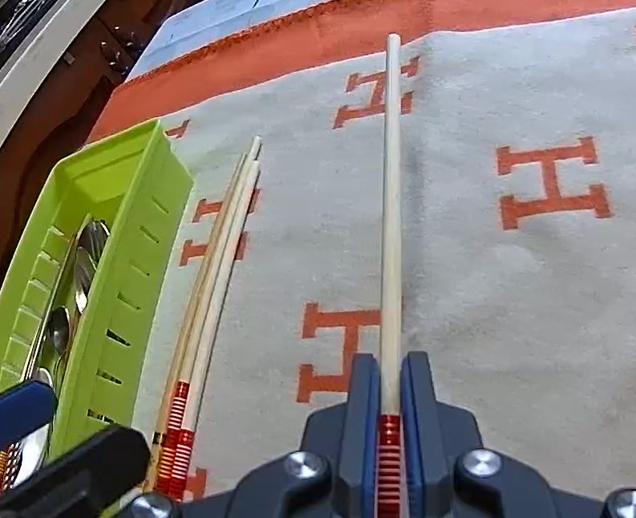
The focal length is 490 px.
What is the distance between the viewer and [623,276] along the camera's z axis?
0.512 ft

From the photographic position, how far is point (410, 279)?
0.199 metres

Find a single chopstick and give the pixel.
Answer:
(392, 200)

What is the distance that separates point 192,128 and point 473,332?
0.828 feet

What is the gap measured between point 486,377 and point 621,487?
6.3cm

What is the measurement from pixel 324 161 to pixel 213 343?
110 millimetres

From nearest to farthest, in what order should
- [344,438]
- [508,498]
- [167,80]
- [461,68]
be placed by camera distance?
1. [508,498]
2. [344,438]
3. [461,68]
4. [167,80]

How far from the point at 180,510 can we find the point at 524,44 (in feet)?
0.876

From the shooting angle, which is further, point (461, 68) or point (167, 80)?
point (167, 80)

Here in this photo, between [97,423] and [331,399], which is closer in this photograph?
[331,399]

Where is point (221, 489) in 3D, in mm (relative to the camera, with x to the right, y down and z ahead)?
(-43, 97, 190)

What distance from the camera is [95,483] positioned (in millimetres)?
111

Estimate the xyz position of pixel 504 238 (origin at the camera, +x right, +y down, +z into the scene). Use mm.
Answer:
(75, -8, 188)

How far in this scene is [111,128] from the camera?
413 mm

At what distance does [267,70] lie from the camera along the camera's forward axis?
334mm

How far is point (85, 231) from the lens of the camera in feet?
0.918

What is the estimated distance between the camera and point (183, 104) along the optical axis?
36.6 centimetres

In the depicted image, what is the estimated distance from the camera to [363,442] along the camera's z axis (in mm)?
86
